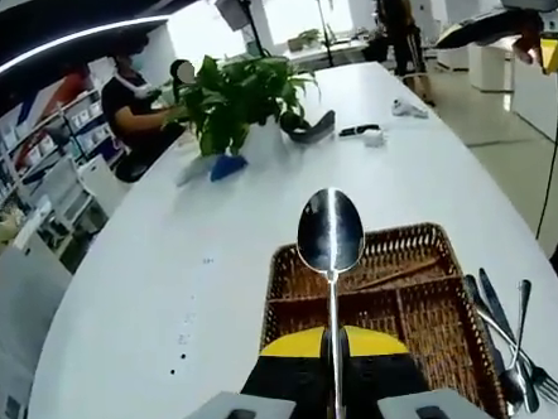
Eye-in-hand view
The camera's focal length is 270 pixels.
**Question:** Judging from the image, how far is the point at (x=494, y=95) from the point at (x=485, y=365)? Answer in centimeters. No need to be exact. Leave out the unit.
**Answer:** 357

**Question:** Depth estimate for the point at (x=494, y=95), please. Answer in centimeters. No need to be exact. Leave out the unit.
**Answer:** 227

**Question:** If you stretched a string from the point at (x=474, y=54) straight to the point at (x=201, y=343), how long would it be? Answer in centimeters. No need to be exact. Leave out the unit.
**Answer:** 382

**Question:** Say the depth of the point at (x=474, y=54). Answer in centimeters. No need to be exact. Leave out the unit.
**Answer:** 226

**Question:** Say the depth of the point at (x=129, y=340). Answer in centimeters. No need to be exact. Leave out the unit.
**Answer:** 41

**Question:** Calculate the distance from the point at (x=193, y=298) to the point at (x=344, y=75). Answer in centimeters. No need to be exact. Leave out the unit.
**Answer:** 145

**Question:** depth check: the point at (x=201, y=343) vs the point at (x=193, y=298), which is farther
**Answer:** point at (x=193, y=298)

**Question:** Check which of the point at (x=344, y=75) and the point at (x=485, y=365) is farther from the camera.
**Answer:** point at (x=344, y=75)

